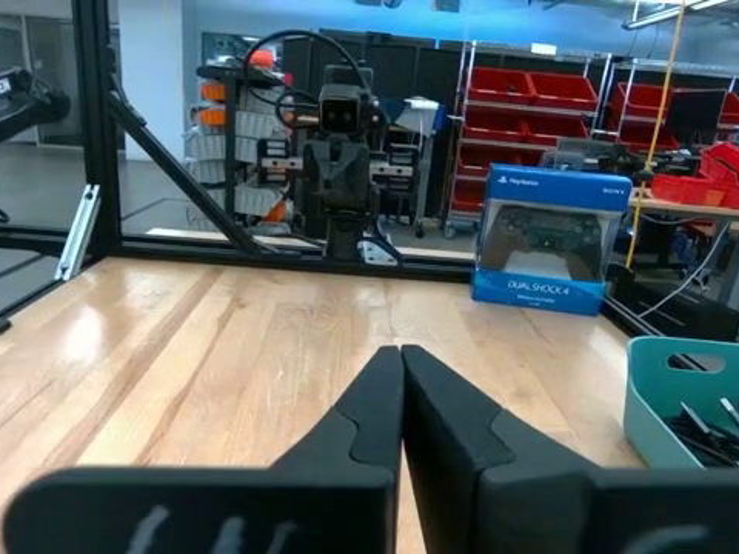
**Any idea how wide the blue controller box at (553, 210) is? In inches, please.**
6.4 inches.

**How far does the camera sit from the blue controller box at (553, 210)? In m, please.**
0.632 meters.

